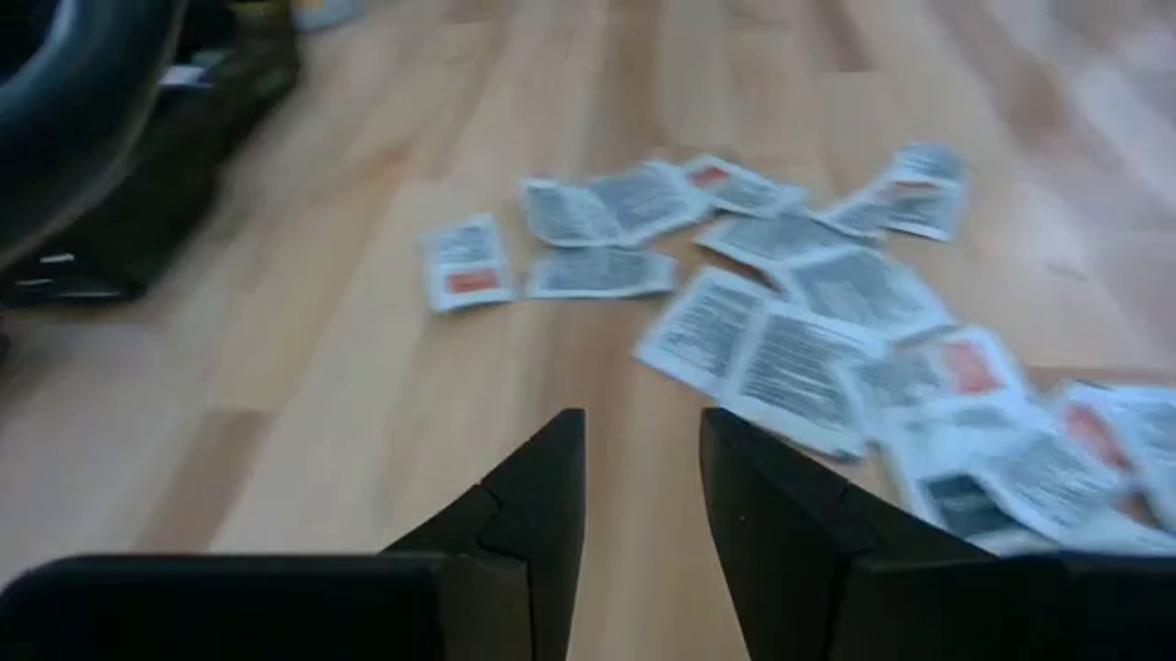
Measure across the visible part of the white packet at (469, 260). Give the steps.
True size ≈ 3.6 cm
Opposite edges: (425, 268), (506, 255)
Size in pixels = √((506 − 425)² + (268 − 255)²) = 82 px
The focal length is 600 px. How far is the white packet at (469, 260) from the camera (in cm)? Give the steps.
Distance = focal length × true size ÷ size in pixels = 600 × 3.6 ÷ 82 = 26.3 cm
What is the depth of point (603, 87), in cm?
36.9
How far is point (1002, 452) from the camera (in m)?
0.179
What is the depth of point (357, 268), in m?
0.273
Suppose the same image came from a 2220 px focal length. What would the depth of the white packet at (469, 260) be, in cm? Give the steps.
Distance = focal length × true size ÷ size in pixels = 2220 × 3.6 ÷ 82 = 97.5 cm
